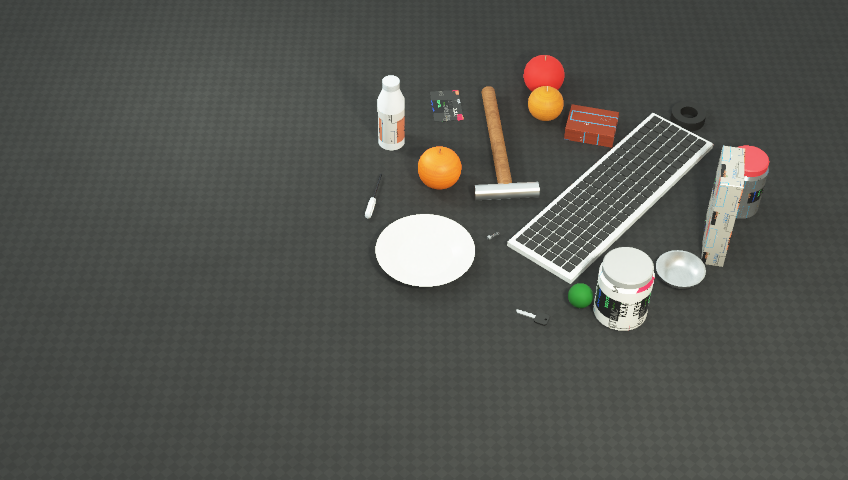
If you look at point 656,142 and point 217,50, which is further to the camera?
point 217,50

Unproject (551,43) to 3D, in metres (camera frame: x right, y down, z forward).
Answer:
(0.250, -0.385, 2.546)

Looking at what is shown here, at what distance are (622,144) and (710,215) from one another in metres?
0.276

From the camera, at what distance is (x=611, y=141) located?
2.328 m

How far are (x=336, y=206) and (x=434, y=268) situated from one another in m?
0.222

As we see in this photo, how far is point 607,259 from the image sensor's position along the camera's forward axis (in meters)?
1.995

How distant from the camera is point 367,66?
2491 millimetres

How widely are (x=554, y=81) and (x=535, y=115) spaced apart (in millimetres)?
81

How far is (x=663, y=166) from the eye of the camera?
2.281 m

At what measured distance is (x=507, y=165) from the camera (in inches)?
89.38

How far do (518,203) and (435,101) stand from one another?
0.992ft

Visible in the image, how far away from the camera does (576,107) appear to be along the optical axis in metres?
2.372

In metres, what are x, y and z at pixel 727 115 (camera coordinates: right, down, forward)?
(0.561, -0.230, 2.403)

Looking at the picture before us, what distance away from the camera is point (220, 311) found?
2062mm

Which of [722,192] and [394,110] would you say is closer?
[722,192]

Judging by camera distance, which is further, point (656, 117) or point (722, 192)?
point (656, 117)

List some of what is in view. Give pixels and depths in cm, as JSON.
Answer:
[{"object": "hammer", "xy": [500, 159], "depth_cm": 227.7}, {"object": "card", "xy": [446, 106], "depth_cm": 241.1}]

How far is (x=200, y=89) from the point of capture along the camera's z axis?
2438 mm
